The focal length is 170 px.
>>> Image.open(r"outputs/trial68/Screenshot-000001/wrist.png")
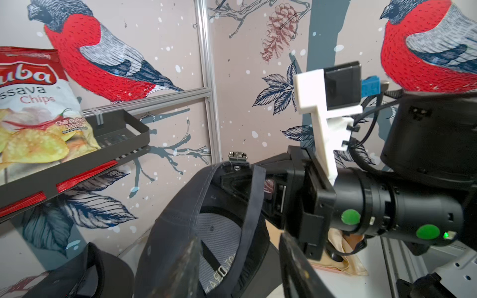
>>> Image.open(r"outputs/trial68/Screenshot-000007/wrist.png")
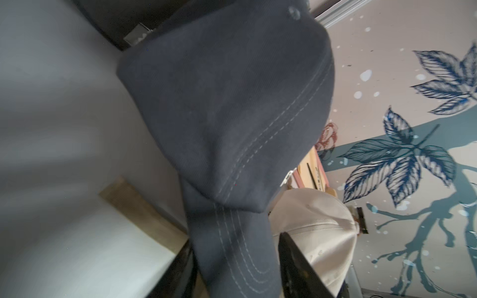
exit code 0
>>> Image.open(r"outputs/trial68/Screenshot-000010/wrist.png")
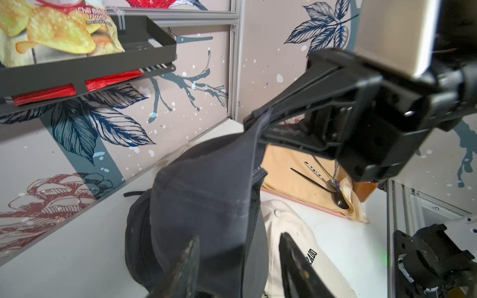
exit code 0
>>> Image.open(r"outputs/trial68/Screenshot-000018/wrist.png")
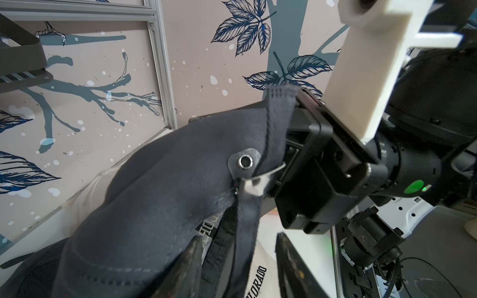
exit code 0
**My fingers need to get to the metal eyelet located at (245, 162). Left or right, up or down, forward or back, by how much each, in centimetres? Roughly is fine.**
Right: 0 cm / up: 5 cm / forward: 0 cm.

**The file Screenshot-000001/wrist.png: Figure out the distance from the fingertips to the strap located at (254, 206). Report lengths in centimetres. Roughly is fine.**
6 cm.

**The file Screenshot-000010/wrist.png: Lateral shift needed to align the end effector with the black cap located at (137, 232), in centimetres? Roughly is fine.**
Left: 19 cm.

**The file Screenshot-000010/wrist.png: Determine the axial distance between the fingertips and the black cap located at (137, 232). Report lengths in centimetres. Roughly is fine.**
16 cm.

